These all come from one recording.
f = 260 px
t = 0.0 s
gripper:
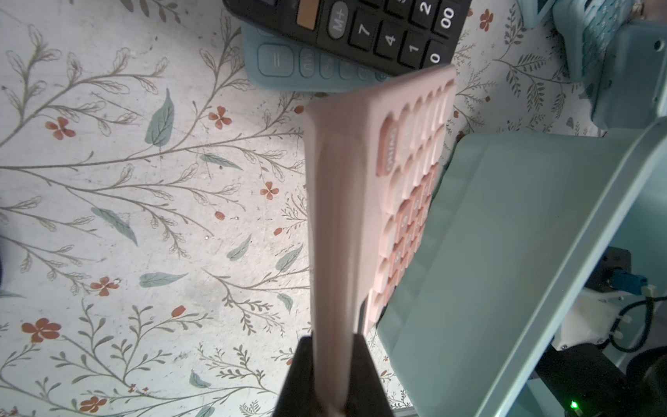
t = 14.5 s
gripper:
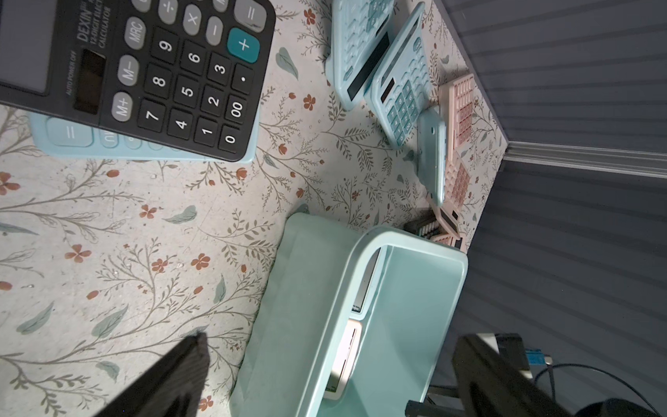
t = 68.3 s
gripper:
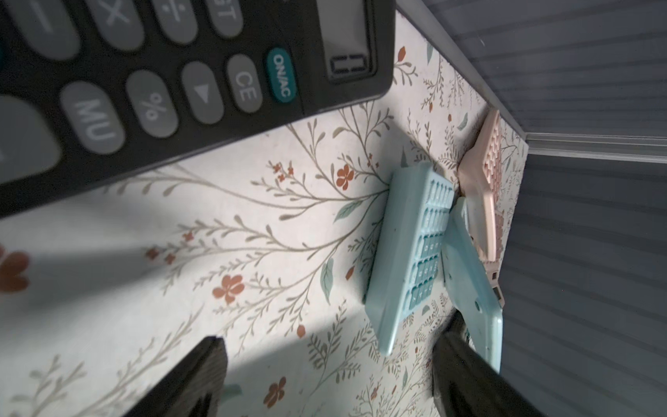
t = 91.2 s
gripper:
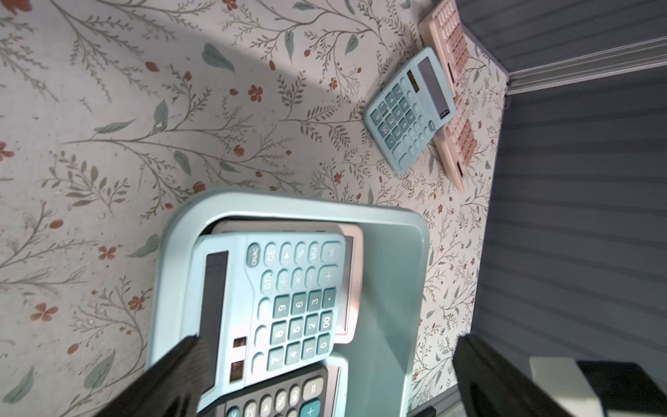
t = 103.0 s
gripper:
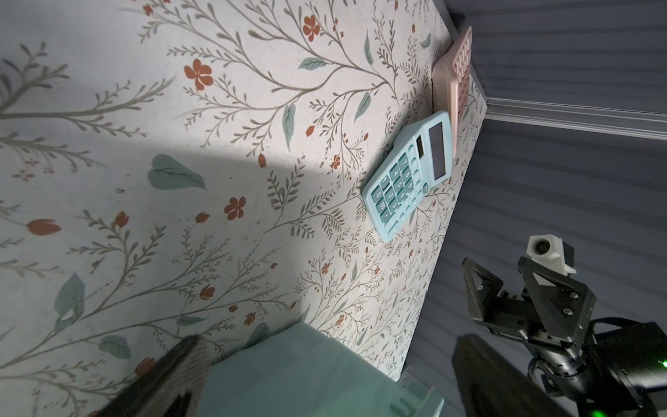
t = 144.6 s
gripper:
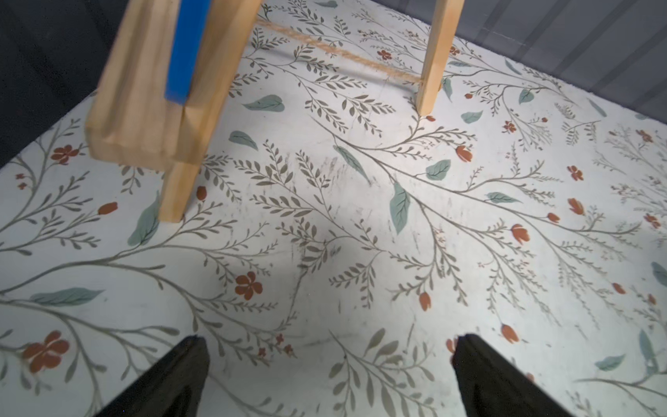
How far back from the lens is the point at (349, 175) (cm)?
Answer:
19.7
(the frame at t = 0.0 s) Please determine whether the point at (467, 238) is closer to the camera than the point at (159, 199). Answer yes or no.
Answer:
no
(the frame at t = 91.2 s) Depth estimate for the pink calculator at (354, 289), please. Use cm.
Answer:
27.4
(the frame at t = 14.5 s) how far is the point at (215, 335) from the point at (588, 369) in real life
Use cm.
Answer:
73.6
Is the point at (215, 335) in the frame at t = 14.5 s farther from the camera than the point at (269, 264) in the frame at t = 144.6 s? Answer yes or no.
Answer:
yes
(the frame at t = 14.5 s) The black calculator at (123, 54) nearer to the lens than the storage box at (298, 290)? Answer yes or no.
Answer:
yes
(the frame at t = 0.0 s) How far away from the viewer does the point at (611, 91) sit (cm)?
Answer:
32.8
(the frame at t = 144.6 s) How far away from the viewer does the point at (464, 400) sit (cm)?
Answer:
9.3
